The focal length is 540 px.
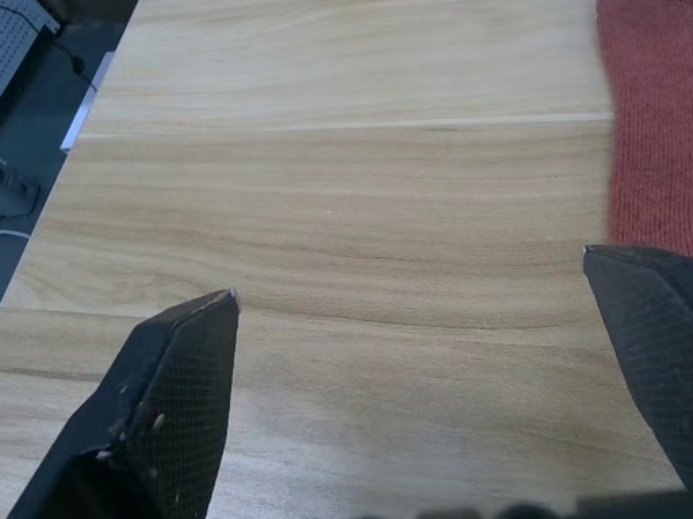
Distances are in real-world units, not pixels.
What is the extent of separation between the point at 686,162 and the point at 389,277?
101 mm

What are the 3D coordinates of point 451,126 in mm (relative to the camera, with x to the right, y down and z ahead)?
(41, -52, 208)

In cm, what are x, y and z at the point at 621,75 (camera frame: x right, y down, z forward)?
(9.9, -6.7, 18.8)

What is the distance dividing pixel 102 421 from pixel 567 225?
0.150m

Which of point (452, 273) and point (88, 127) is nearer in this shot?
point (452, 273)

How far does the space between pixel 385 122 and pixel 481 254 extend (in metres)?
0.075

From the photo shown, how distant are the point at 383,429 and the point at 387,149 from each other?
10.8 cm

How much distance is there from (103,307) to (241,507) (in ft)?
0.316

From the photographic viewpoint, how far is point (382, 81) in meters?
0.230

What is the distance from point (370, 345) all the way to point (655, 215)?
0.317ft

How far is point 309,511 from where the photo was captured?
0.149 meters

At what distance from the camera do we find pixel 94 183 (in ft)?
0.808

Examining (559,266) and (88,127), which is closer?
(559,266)

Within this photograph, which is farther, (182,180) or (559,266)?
(182,180)

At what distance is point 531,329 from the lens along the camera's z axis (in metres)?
0.159

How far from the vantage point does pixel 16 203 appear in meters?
1.138

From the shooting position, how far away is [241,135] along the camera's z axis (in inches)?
9.30

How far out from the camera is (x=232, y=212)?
8.43 inches

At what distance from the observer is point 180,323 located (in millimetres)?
82

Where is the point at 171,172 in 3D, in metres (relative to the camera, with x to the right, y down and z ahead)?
(-0.076, -0.038, 0.236)

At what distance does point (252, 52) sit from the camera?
26.2 centimetres
